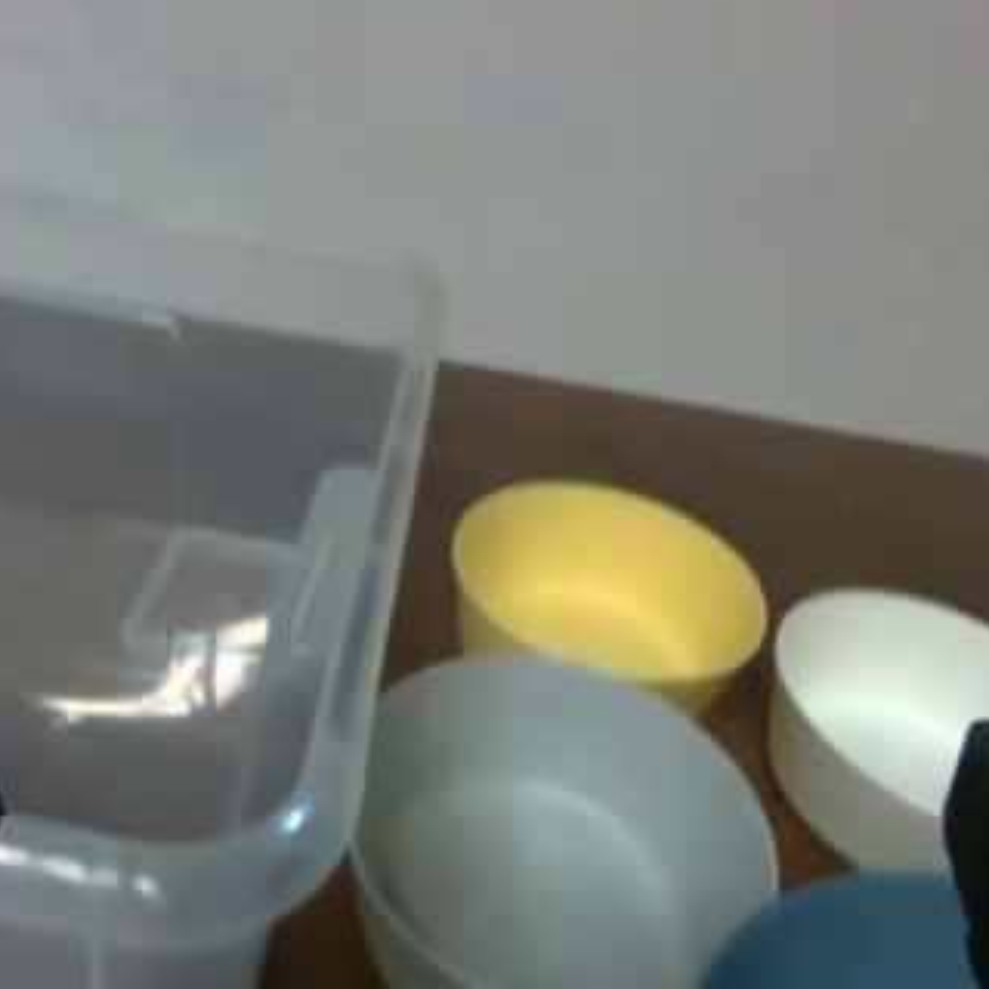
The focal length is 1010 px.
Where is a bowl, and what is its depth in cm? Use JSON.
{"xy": [604, 585], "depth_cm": 42.5}
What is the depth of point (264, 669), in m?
0.350
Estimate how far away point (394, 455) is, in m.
0.262
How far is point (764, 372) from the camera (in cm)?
60.3
